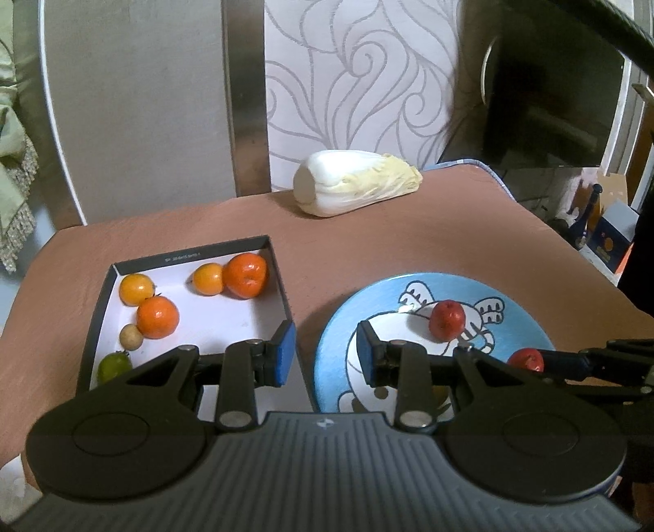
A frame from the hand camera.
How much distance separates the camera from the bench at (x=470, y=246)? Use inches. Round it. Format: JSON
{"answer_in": 14}
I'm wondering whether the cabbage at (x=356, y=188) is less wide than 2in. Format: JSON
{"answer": false}
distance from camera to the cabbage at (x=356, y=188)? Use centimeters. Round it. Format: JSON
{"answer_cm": 37}
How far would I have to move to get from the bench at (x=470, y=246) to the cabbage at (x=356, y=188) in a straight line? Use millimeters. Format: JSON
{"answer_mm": 165}
